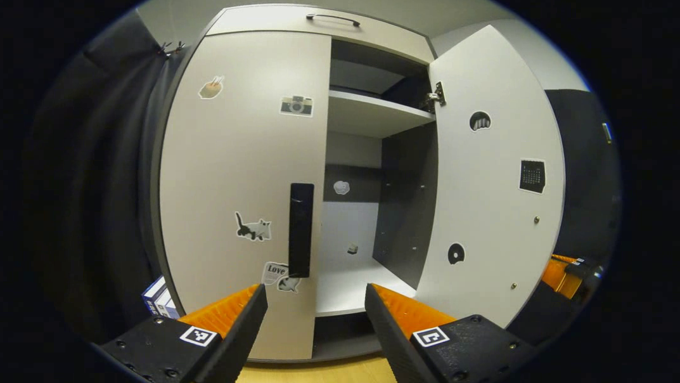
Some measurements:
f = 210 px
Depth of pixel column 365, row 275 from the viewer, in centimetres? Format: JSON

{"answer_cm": 54.0}

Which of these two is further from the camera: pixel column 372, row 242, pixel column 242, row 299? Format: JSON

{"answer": "pixel column 372, row 242"}

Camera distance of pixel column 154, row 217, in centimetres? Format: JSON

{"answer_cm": 21.0}

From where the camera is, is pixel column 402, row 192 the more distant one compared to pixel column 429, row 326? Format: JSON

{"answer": true}

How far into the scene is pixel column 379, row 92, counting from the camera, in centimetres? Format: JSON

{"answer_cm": 62.7}

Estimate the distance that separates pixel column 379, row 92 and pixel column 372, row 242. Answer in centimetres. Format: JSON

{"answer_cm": 60.0}

